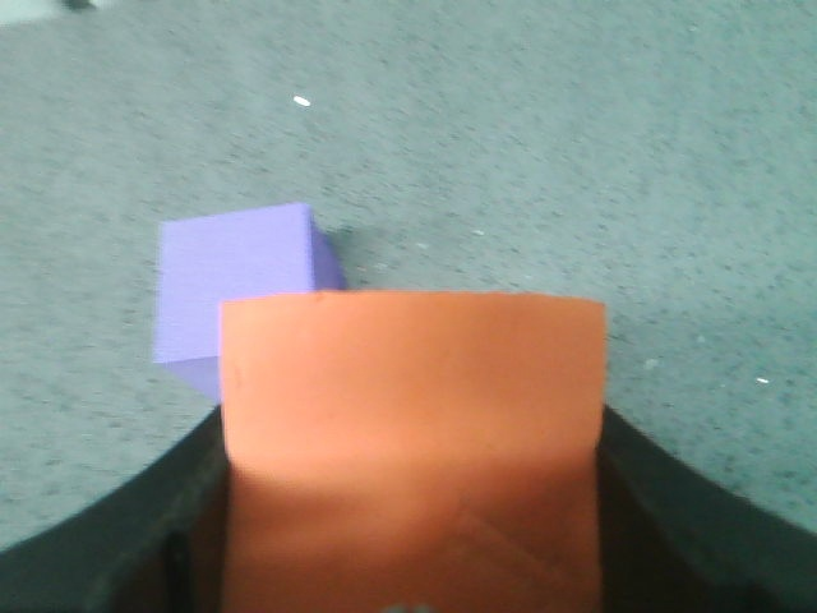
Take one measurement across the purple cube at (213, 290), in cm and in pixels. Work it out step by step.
Real span ≈ 7.8 cm
Endpoints: (154, 344), (308, 206)
Apparent span = sqrt((308 - 154)^2 + (344 - 206)^2) = 207 px
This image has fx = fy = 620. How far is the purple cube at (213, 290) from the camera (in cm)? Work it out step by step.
Depth = focal length * real span / apparent span = 620 * 7.8 / 207 = 23.4 cm
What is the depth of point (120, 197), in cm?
34.5
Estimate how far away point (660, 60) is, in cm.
33.8
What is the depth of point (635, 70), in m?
0.337
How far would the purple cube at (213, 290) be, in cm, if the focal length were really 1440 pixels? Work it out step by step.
Depth = focal length * real span / apparent span = 1440 * 7.8 / 207 = 54.3 cm
